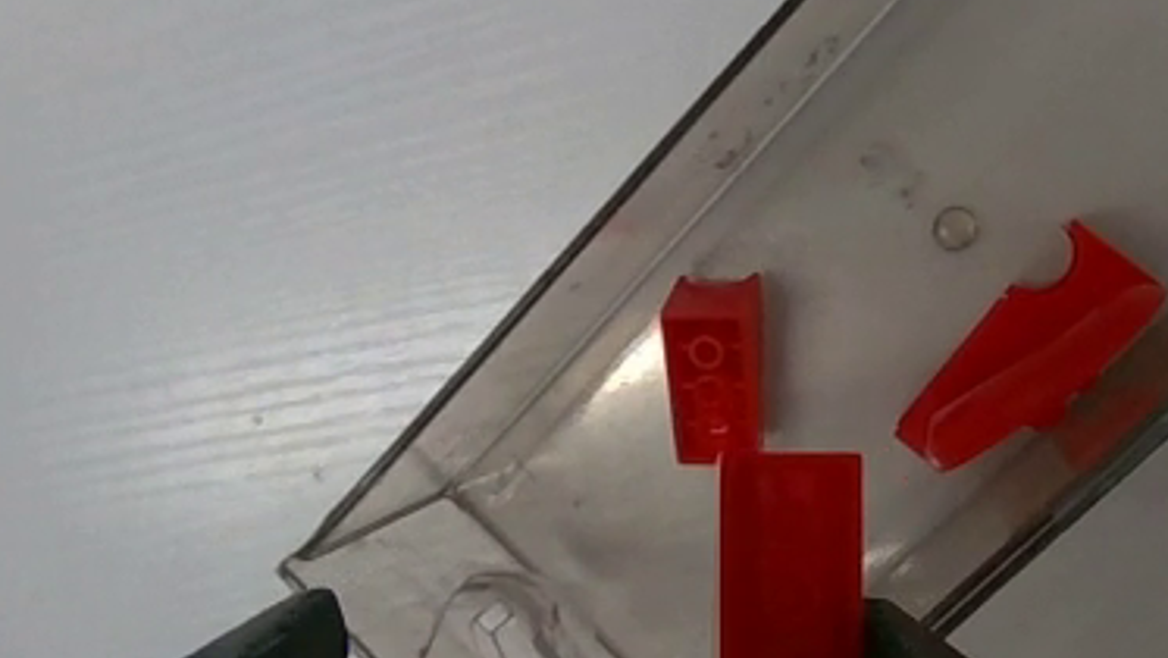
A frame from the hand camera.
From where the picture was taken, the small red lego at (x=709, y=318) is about 9 in away.
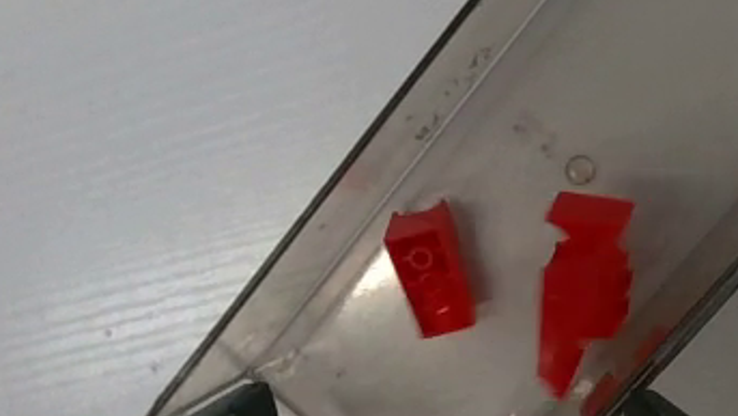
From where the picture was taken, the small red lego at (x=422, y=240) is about 9 in away.
